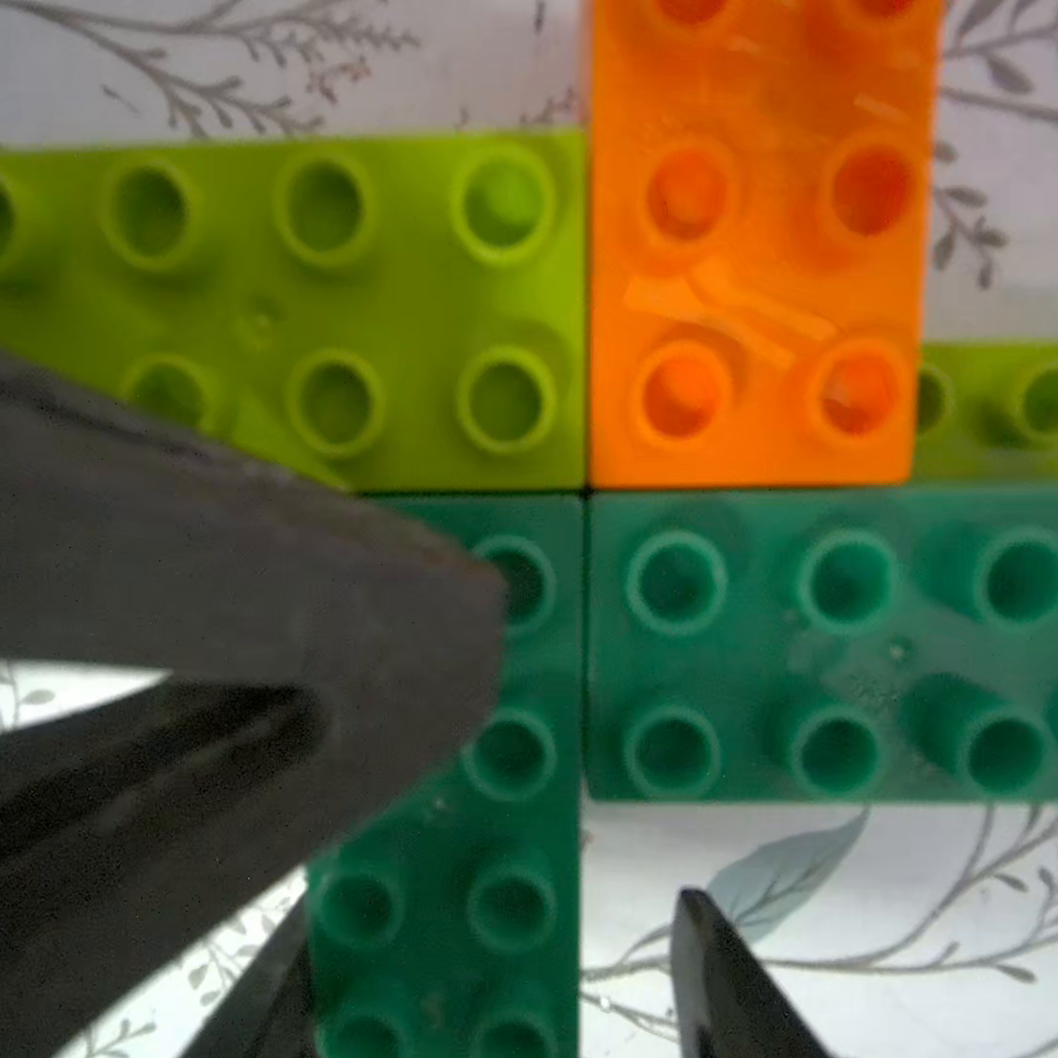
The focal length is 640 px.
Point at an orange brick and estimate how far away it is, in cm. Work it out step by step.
Pixel: (758, 105)
Edges: (592, 243), (923, 243)
Size in the image = 923 - 592 = 331 px
Physical size: about 3.6 cm
Distance = focal length * physical size / size in the image = 640 * 3.6 / 331 = 7.0 cm
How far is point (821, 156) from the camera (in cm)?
6.9
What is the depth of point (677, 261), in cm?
7.1
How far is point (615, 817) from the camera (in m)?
0.11
